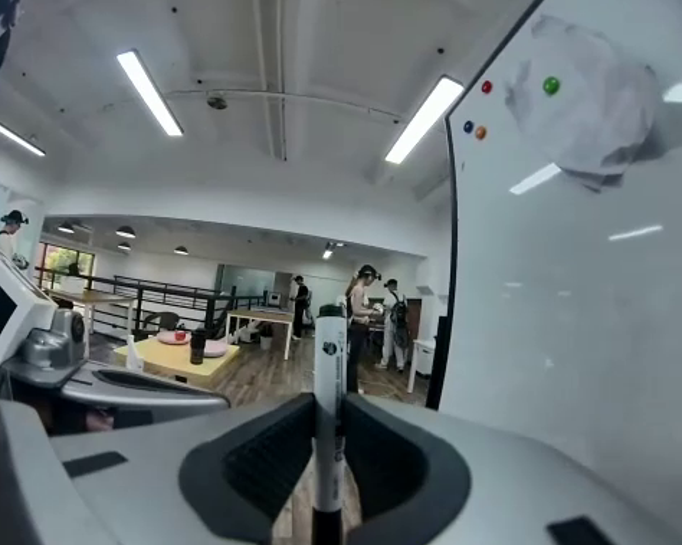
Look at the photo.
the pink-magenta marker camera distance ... Not in frame.
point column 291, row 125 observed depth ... 2.6 m.
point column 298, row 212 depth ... 3.2 m.
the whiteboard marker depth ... 0.1 m.
